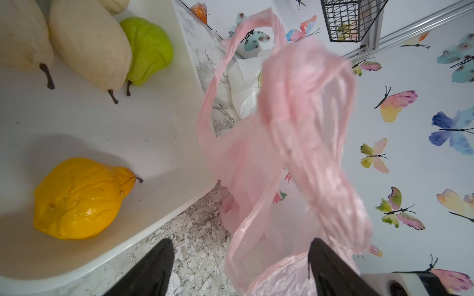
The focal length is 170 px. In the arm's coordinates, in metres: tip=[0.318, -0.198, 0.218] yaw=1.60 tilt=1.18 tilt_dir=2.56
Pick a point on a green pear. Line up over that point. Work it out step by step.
Green pear: at (148, 39)
Going straight down, the gripper lands at: (136, 236)
Gap right in the image ≈ -0.033 m, after correcting for the viewing angle (in raw pixels, the point is right of the landing spot)
Gap up in the image ≈ 0.230 m
Image right, in the arm's axes = (cos(yaw), sin(yaw)) = (cos(1.60), sin(1.60)) = (-0.029, 1.000)
Image up, in the arm's axes = (-sin(yaw), cos(yaw)) = (-1.000, -0.029)
Move = gap right × image right + gap up × image up = -0.033 × (-0.029, 1.000) + 0.230 × (-1.000, -0.029) = (-0.229, -0.040) m
Goal = tip + move = (0.318, -0.198) + (-0.229, -0.040) = (0.089, -0.238) m
Length of the move = √((-0.229)² + (-0.040)²) = 0.232 m
Lined up already (within 0.02 m)? 0.232 ≥ 0.02, so no
